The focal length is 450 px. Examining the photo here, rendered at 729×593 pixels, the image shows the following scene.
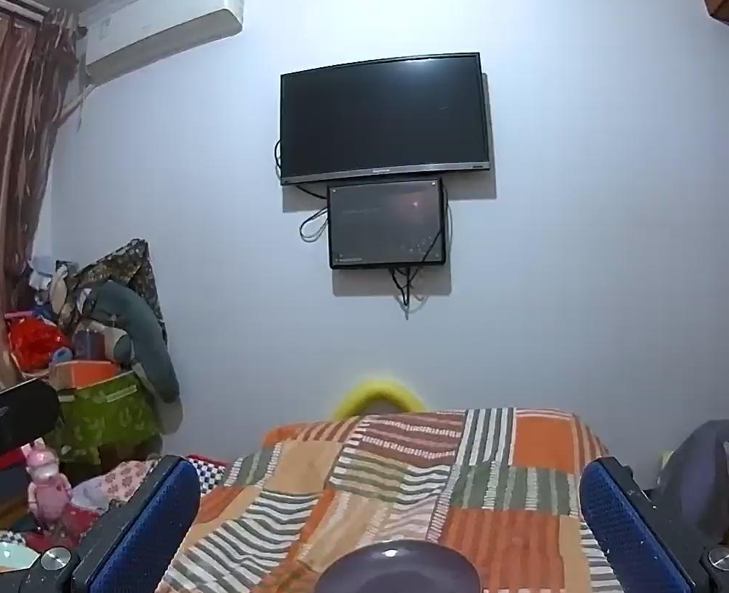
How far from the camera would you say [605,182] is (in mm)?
1384

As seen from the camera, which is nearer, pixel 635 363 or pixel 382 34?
pixel 635 363

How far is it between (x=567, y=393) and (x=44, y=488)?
1.653m

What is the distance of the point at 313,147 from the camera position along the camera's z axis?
152.7cm

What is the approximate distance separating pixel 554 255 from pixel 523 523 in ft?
3.551

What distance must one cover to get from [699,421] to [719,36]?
1.604 metres

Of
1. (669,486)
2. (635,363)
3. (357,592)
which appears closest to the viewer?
(357,592)

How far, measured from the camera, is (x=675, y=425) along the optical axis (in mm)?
1364

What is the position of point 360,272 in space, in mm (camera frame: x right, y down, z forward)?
(-15, -85, 1597)

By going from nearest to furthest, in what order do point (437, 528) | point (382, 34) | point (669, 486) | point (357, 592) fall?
point (357, 592)
point (437, 528)
point (669, 486)
point (382, 34)

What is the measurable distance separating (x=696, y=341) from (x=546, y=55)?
3.888ft

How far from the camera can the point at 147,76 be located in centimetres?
175.6

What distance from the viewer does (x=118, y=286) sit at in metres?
1.664

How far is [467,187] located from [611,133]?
0.576 meters

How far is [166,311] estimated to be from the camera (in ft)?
5.843

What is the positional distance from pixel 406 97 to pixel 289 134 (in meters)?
0.431

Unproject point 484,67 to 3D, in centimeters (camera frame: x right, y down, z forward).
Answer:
(41.9, -83.7, 144.9)

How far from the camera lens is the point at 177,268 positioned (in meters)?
1.756

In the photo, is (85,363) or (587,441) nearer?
(587,441)

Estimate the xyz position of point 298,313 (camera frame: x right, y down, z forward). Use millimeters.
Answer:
(-243, 60, 1655)

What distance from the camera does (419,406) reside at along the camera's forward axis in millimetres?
1557

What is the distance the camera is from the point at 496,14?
142.0 centimetres

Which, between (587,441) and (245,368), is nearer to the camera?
(587,441)
